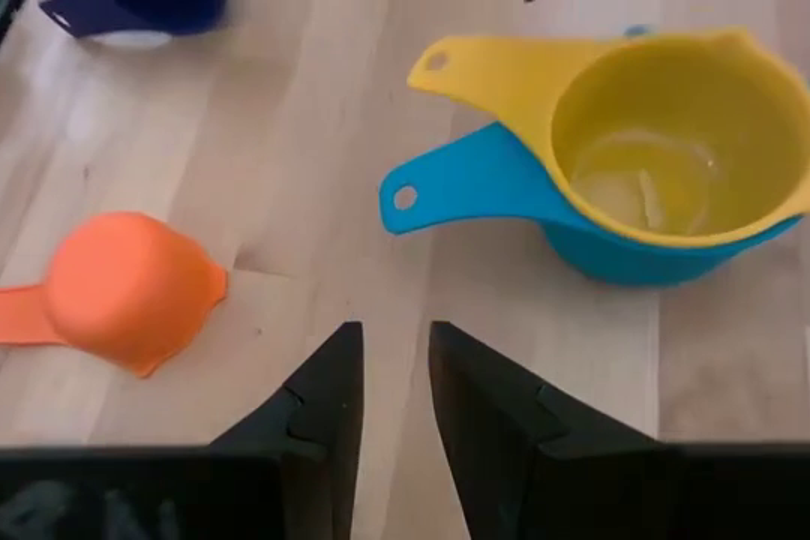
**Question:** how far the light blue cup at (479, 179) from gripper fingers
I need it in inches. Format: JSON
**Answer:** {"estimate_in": 3.4}

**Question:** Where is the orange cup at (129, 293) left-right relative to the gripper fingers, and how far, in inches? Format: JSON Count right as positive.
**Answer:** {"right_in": -4.0}

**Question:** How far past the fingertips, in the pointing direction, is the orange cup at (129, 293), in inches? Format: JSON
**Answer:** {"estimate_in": 3.4}

